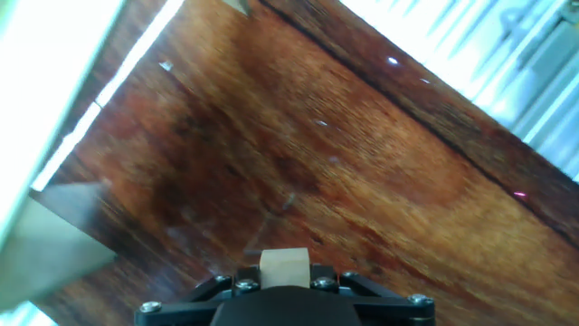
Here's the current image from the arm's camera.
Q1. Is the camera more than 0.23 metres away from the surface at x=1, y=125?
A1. yes

